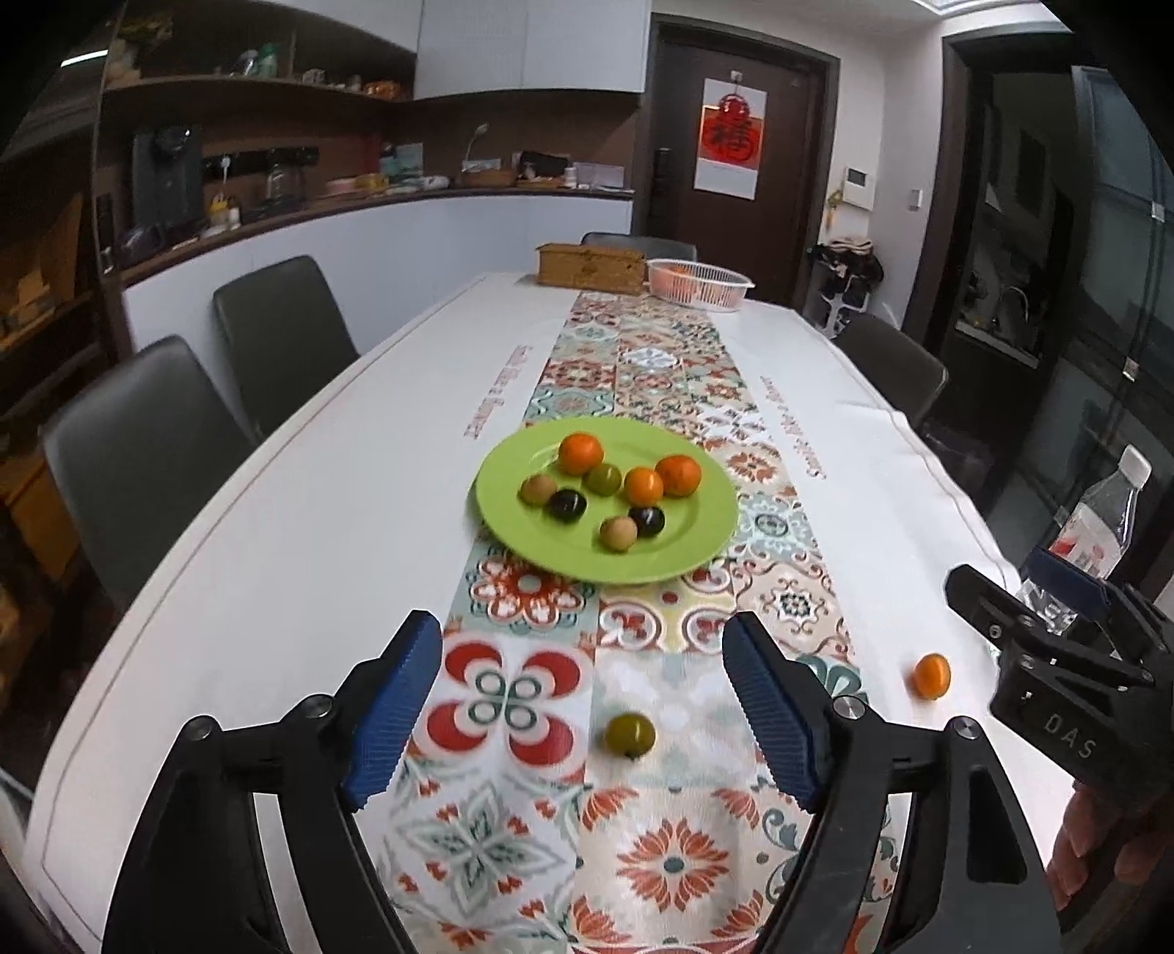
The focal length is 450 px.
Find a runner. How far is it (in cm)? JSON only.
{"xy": [665, 867], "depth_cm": 16.6}
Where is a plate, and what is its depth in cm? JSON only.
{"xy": [529, 544], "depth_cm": 31.7}
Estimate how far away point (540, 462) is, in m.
0.407
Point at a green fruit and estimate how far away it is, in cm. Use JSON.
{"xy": [629, 734], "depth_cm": 20.7}
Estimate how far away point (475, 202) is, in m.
1.624
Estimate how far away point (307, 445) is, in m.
0.427
